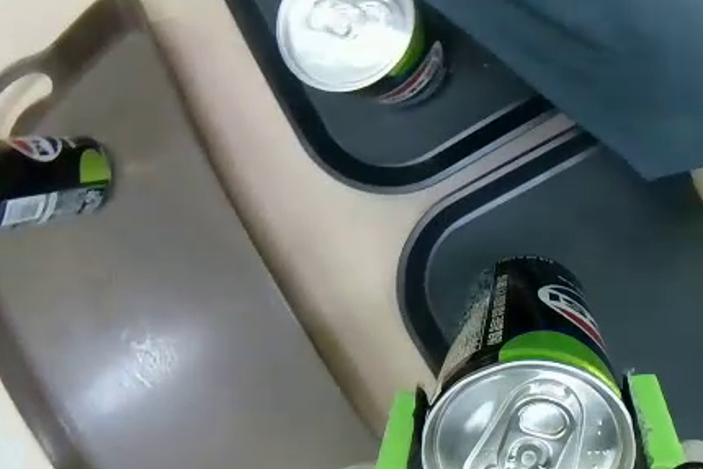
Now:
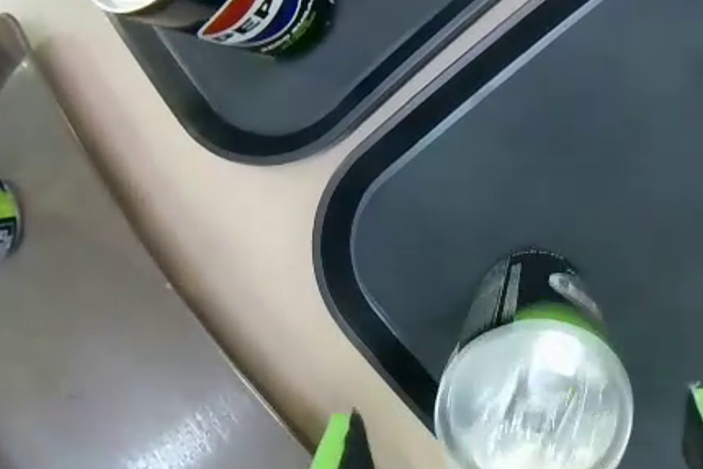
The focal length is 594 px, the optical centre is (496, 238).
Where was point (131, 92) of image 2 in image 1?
[246, 96]
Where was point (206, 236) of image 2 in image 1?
[299, 235]
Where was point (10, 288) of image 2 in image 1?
[87, 239]
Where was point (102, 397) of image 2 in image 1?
[166, 351]
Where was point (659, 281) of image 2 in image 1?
[658, 337]
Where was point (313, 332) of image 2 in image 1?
[378, 329]
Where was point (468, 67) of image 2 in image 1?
[548, 147]
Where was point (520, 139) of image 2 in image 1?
[577, 212]
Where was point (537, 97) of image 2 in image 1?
[596, 181]
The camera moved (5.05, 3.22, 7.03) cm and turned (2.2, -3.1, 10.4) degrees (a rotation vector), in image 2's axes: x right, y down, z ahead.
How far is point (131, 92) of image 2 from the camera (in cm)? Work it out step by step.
In image 1: (246, 96)
Lens distortion: too large to triangulate
Depth by eye ≈ 26.8 cm
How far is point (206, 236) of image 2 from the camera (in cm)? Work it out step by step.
In image 1: (299, 235)
Lens distortion: too large to triangulate
Depth by eye ≈ 27.7 cm
